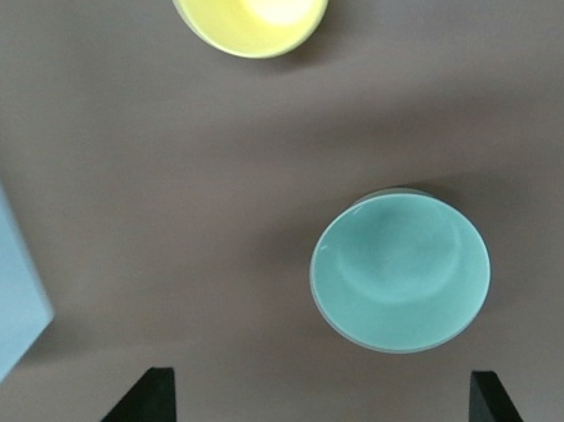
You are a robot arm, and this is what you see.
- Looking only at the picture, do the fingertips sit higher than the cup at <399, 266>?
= no
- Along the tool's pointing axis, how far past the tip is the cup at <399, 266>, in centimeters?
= 21.9
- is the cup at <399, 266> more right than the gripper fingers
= yes
